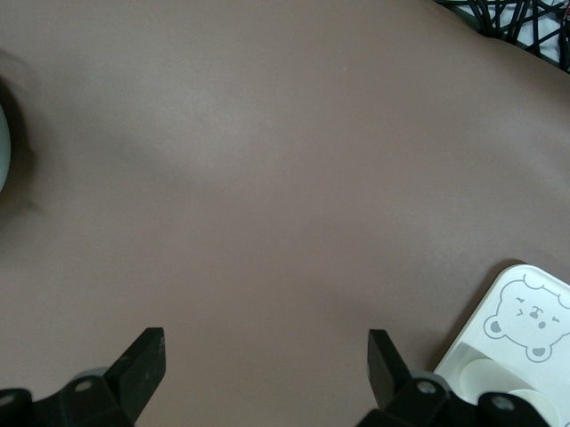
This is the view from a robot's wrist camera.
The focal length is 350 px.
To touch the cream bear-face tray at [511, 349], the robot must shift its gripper 0.29 m right, 0.13 m down and 0.26 m forward.
